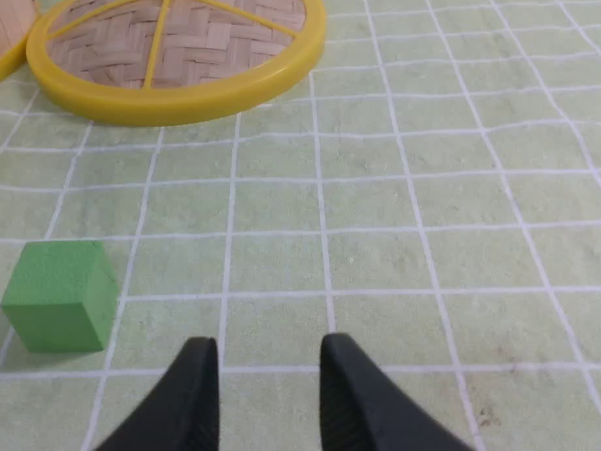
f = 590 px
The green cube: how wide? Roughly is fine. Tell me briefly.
roughly 2 inches
